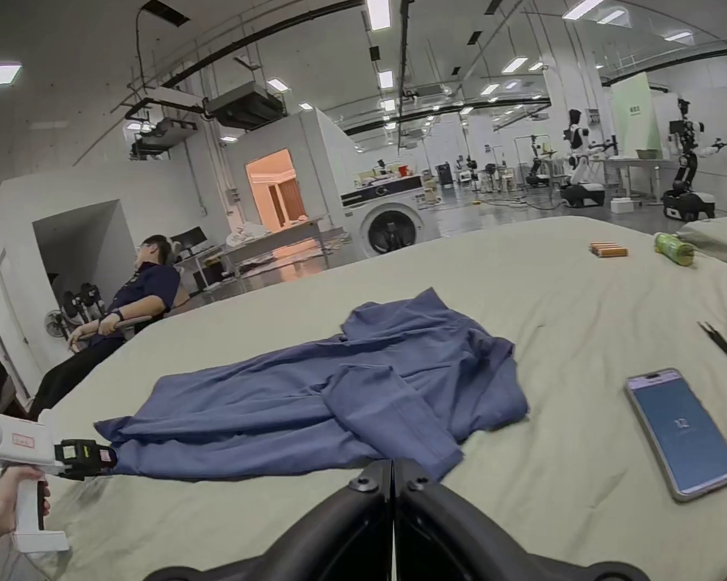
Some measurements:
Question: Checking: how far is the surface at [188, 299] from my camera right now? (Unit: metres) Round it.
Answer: Somewhere near 5.67 m.

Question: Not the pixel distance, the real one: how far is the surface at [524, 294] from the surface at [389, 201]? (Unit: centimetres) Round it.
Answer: Close to 175 cm.

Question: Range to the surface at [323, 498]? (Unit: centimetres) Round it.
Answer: I'd say 25 cm.

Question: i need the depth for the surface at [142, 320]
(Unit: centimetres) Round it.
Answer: Approximately 134 cm.

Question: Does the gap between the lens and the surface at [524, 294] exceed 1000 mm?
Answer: No

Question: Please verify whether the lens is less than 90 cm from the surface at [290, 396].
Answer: Yes

